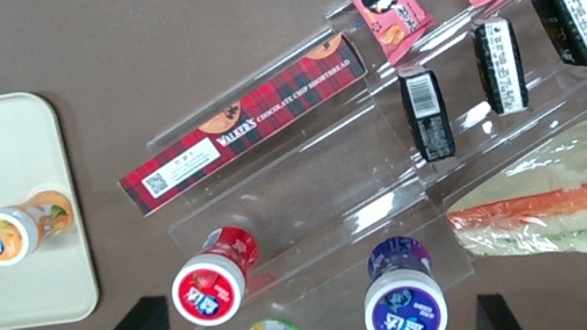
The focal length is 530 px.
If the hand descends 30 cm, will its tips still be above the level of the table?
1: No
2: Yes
2

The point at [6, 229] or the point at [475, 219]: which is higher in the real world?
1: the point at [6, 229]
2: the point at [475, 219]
2

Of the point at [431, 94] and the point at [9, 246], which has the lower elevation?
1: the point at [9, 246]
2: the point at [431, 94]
1

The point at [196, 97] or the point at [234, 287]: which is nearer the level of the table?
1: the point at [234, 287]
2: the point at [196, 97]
2

